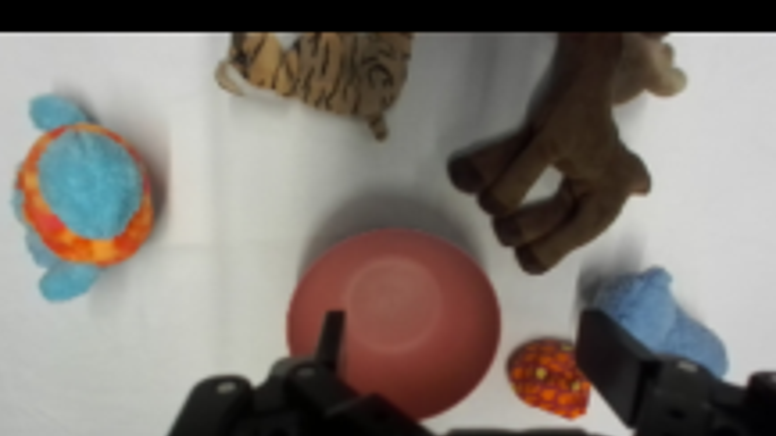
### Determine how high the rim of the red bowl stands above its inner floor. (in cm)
5

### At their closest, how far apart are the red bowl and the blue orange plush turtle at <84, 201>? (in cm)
12

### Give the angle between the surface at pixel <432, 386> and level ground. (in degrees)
62

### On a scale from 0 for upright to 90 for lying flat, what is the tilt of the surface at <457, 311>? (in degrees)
40

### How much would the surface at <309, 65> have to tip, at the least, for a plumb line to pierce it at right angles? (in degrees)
26

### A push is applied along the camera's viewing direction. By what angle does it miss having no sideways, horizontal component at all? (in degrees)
11

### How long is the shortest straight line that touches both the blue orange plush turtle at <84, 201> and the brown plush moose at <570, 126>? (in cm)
24

